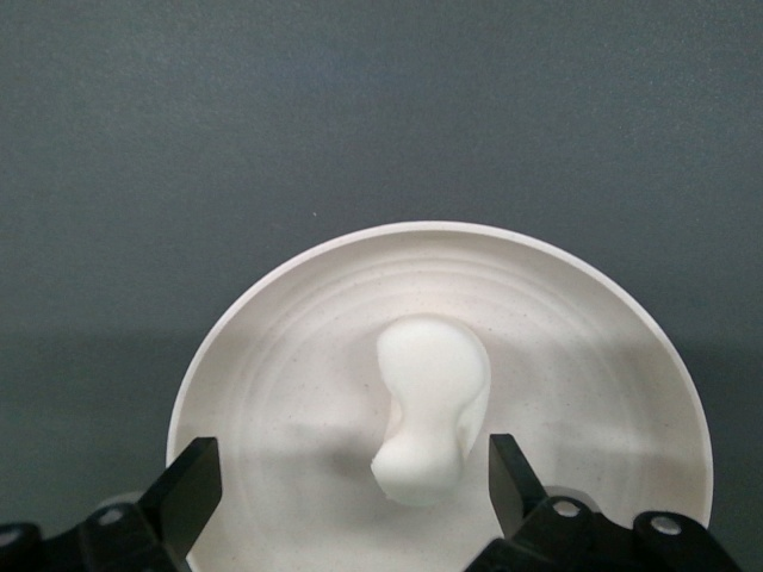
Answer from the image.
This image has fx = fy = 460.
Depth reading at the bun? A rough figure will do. about 18 cm
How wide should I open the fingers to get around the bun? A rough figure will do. about 4 cm
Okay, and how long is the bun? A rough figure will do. about 7 cm
